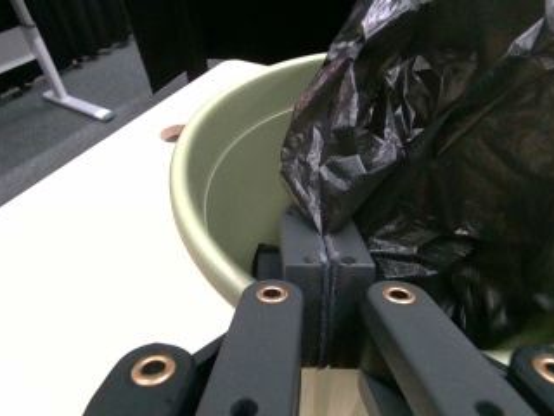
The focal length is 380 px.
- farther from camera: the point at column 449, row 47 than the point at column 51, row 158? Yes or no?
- no
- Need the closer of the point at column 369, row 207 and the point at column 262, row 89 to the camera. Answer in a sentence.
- Measured from the camera, the closer of the point at column 369, row 207 and the point at column 262, row 89 is the point at column 369, row 207.
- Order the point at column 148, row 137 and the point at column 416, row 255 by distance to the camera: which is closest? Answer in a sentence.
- Comparing how far the point at column 148, row 137 and the point at column 416, row 255 are from the camera, the nearer is the point at column 416, row 255.
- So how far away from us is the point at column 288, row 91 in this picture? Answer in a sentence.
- The camera depth at the point at column 288, row 91 is 9.9 inches.
